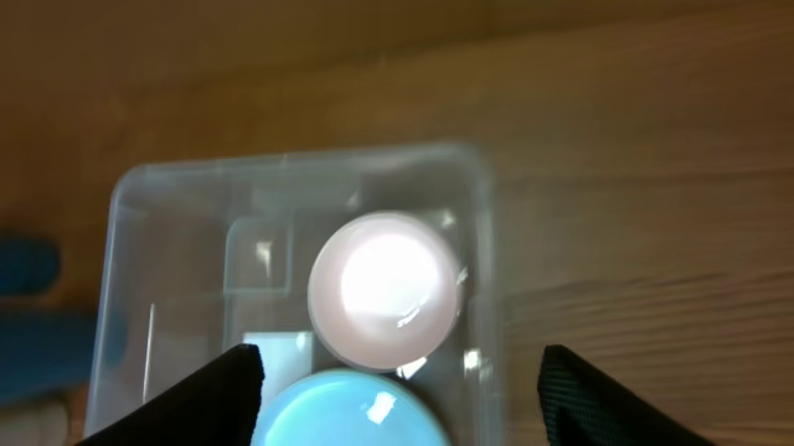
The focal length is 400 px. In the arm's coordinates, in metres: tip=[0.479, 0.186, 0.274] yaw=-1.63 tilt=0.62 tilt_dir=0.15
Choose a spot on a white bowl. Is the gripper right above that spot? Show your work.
White bowl: at (385, 290)
Spot straight below the gripper: (437, 317)
Offset right in the picture ≈ -0.042 m
Offset up in the picture ≈ 0.021 m
Picture right, in the arm's axes = (cos(yaw), sin(yaw)) = (cos(-1.63), sin(-1.63)) = (-0.059, -0.998)
Picture up, in the arm's axes = (-sin(yaw), cos(yaw)) = (0.998, -0.059)
Move = offset right × picture right + offset up × picture up = -0.042 × (-0.059, -0.998) + 0.021 × (0.998, -0.059) = (0.023, 0.041) m
Target = tip + move = (0.479, 0.186) + (0.023, 0.041) = (0.502, 0.227) m
Length of the move = √(0.023² + 0.041²) = 0.047 m
Lined up (within 0.02 m)? 0.047 ≥ 0.02, so no
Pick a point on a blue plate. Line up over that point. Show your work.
Blue plate: at (345, 408)
Spot straight below the gripper: (437, 317)
Offset right in the picture ≈ -0.084 m
Offset up in the picture ≈ -0.081 m
Picture right, in the arm's axes = (cos(yaw), sin(yaw)) = (cos(-1.63), sin(-1.63)) = (-0.059, -0.998)
Picture up, in the arm's axes = (-sin(yaw), cos(yaw)) = (0.998, -0.059)
Move = offset right × picture right + offset up × picture up = -0.084 × (-0.059, -0.998) + (-0.081) × (0.998, -0.059) = (-0.076, 0.089) m
Target = tip + move = (0.479, 0.186) + (-0.076, 0.089) = (0.403, 0.275) m
Length of the move = √((-0.076)² + 0.089²) = 0.117 m
Lined up before moving (within 0.02 m)? 0.117 ≥ 0.02, so no
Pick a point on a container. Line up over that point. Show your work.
Container: at (221, 227)
Spot straight below the gripper: (437, 317)
Offset right in the picture ≈ -0.223 m
Offset up in the picture ≈ 0.085 m
Picture right, in the arm's axes = (cos(yaw), sin(yaw)) = (cos(-1.63), sin(-1.63)) = (-0.059, -0.998)
Picture up, in the arm's axes = (-sin(yaw), cos(yaw)) = (0.998, -0.059)
Move = offset right × picture right + offset up × picture up = -0.223 × (-0.059, -0.998) + 0.085 × (0.998, -0.059) = (0.098, 0.218) m
Target = tip + move = (0.479, 0.186) + (0.098, 0.218) = (0.577, 0.404) m
Length of the move = √(0.098² + 0.218²) = 0.239 m
Lined up before moving (within 0.02 m)? 0.239 ≥ 0.02, so no
